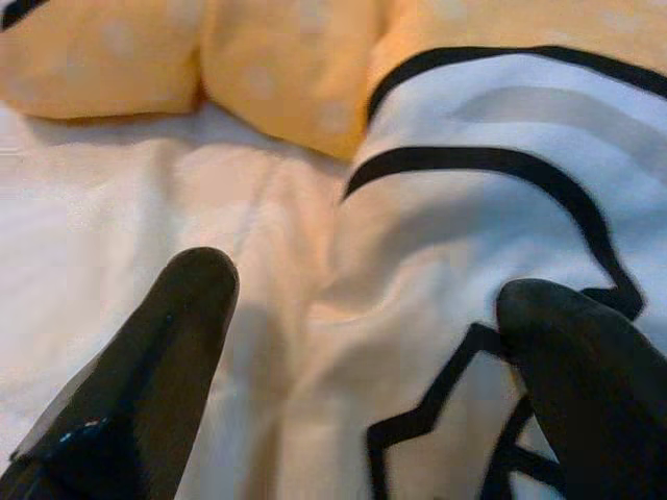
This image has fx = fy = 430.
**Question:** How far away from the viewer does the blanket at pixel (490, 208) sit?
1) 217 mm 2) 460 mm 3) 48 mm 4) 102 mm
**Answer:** 4) 102 mm

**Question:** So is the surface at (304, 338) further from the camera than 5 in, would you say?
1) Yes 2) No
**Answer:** 2) No

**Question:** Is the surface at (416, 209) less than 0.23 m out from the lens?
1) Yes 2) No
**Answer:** 1) Yes

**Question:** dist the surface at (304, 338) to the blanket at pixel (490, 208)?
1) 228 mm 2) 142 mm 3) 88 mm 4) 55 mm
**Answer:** 4) 55 mm

